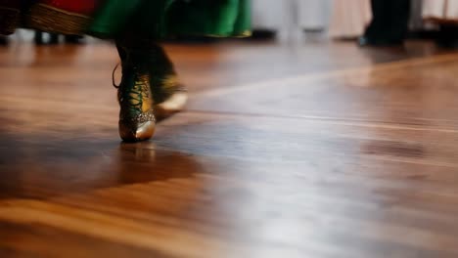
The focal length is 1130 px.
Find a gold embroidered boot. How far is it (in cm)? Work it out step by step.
Location: (135, 99)
Edge pixels: (133, 51), (137, 141)
Size in pixels = √((137 - 133)² + (141 - 51)²) = 90 px
Physical size ≈ 21.0 cm
Distance from the camera = focal length × physical size / size in pixels = 1130 × 21.0 / 90 = 263.7 cm
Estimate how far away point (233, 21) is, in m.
2.750
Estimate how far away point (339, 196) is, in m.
2.098
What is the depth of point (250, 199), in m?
2.084
